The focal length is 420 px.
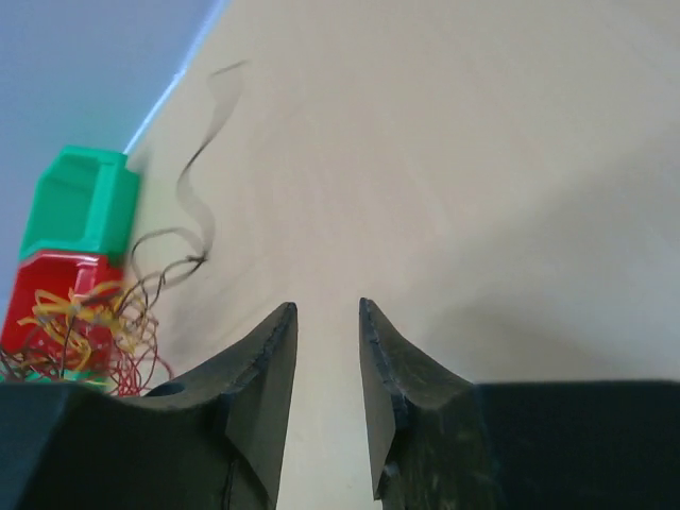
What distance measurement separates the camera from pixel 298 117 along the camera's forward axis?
29.3 cm

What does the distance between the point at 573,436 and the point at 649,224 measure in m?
0.133

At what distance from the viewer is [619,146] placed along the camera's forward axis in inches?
5.68

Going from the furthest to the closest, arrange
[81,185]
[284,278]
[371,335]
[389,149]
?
[81,185] → [284,278] → [389,149] → [371,335]

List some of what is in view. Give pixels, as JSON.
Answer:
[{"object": "dark curly strand", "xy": [198, 156]}]

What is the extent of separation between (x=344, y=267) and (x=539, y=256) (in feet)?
0.335

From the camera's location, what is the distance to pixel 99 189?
469 mm

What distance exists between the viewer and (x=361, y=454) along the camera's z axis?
0.638ft

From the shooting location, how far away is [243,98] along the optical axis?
1.183 ft

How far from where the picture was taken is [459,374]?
0.553ft

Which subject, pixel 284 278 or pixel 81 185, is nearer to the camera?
pixel 284 278

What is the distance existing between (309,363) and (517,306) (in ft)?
0.391

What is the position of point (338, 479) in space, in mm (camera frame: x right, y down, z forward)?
(-2, 107, 201)

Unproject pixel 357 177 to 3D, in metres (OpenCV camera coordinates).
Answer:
(0.009, -0.045, 0.236)

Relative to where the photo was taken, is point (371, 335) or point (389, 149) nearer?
point (371, 335)

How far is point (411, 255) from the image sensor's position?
0.198 metres

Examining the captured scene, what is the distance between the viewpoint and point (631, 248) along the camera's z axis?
0.444 feet

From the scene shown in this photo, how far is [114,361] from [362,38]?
406 millimetres
